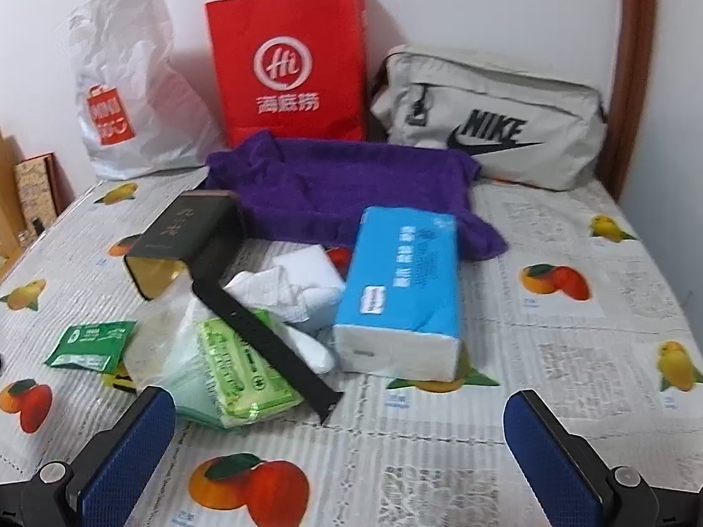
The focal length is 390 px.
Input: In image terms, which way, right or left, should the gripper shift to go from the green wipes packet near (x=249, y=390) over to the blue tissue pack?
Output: right
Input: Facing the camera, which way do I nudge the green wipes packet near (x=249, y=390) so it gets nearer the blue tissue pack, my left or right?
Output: left
